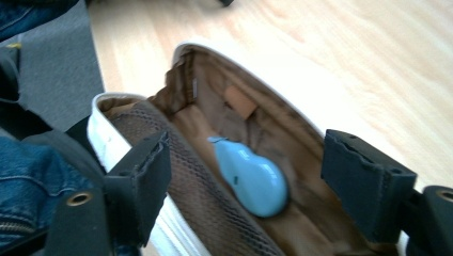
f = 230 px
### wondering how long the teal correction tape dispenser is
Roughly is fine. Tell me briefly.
Somewhere around 7cm.

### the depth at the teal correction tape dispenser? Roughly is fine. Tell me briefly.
I'd estimate 19cm.

